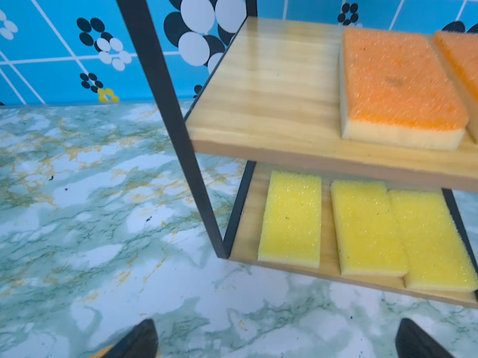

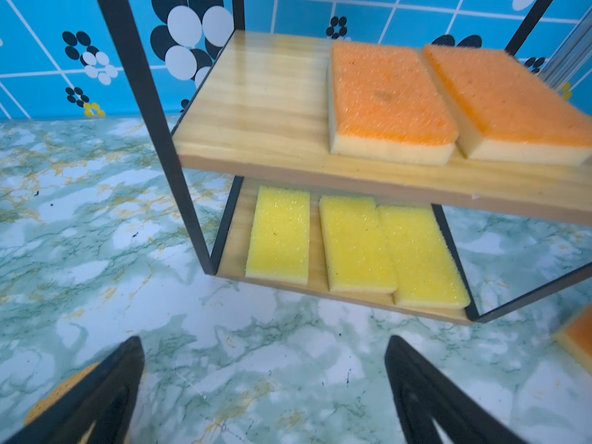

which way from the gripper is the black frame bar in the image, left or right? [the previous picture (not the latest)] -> left
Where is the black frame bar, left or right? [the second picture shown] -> left
